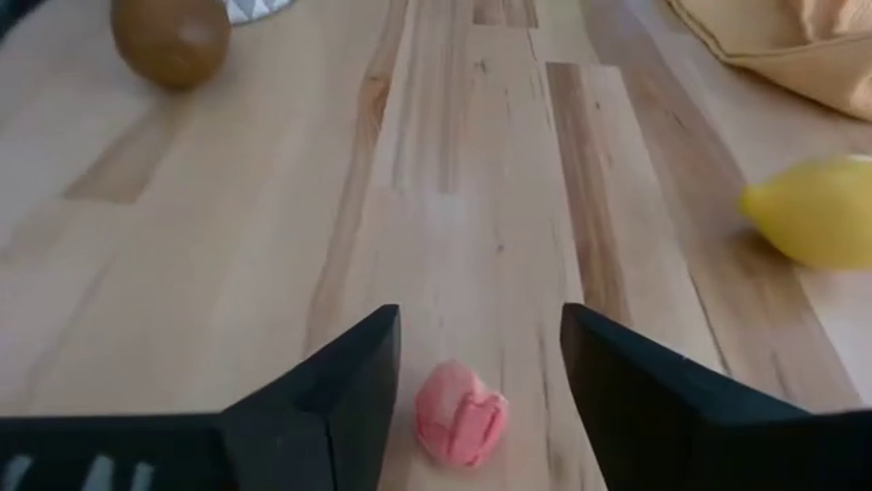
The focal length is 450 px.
> Which way is the orange cloth at x=797, y=40 from the gripper, left or right?
Right.
> would 3 cm of forward travel leave the gripper short of the lemon
Yep.
> how far up or down should you move the gripper, in its own frame, to line up on the lemon (cm)?
Up by 1.2 cm.
> How far off is the pink lumpy fruit from the hand's fingertips (cm)?
About 2.7 cm.
> Am I supposed to move up or down in my camera frame to point at the orange cloth at x=797, y=40?
Up.
> how far left or right do the fingers have to go to be in line with the lemon
[cm]
Right by 12.3 cm.
